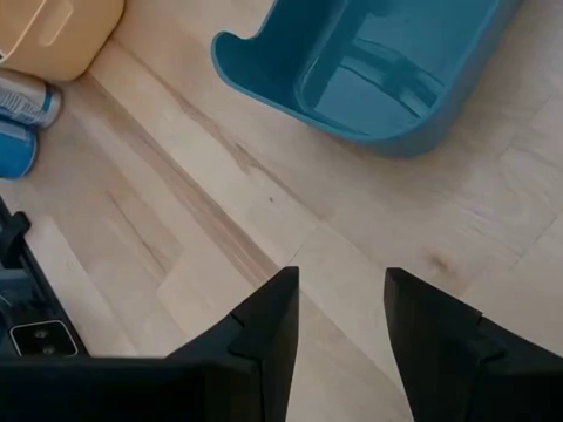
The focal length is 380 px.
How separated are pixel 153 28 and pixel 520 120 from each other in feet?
1.122

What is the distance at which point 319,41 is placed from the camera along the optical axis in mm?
282

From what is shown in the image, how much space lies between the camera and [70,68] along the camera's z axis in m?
0.417

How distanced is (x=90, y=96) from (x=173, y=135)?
13.6cm

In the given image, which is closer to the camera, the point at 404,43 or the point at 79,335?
the point at 404,43

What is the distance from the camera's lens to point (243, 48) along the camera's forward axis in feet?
0.795

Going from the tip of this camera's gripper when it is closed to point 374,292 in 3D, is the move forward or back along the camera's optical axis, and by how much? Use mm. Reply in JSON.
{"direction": "forward", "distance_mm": 127}

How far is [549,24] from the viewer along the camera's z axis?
0.212 metres

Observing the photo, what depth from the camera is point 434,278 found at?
219mm

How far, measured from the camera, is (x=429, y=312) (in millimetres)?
74

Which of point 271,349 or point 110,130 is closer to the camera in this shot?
point 271,349

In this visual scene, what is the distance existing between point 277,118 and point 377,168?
91mm

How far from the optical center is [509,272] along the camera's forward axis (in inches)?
7.90

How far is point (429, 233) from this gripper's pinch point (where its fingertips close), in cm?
13.8

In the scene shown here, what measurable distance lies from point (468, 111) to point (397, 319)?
182 mm

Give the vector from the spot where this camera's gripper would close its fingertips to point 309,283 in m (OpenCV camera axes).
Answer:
(0.001, 0.030, 0.150)

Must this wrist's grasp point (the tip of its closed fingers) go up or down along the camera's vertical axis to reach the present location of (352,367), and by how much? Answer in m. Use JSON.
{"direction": "down", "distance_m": 0.079}

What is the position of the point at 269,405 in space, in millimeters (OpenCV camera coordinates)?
(-2, 33, 64)

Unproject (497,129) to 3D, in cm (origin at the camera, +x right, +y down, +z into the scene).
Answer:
(12.8, -4.8, 21.6)

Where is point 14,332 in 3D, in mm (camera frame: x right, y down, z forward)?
(-218, 100, 324)

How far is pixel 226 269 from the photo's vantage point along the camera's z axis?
0.292m

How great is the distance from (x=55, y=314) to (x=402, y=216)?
337 mm

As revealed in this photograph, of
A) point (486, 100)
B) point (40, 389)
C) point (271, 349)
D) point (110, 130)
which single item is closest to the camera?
point (40, 389)

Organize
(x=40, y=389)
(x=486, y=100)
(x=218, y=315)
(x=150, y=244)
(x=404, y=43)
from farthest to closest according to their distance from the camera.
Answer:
(x=150, y=244) > (x=218, y=315) > (x=404, y=43) > (x=486, y=100) > (x=40, y=389)

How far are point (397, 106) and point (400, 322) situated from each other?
19.0 cm

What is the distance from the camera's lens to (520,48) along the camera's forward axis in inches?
8.54

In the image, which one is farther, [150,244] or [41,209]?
[41,209]
